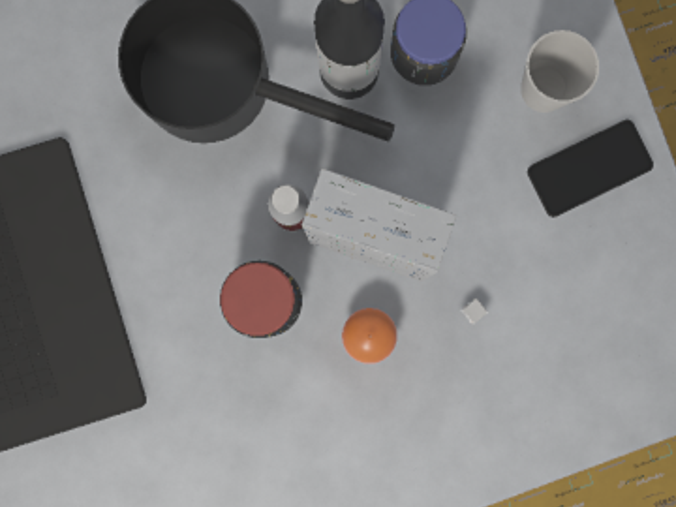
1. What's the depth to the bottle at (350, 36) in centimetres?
94.8 cm.
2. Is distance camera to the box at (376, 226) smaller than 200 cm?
Yes.
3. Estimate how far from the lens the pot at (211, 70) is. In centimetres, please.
116.2 cm.
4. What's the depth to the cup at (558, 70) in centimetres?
115.2 cm.
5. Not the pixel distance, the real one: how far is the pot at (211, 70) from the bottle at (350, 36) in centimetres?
27.5 cm.
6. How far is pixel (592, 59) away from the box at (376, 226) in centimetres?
35.8 cm.
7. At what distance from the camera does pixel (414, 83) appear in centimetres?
115.5 cm.
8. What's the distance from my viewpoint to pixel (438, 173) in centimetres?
115.2 cm.
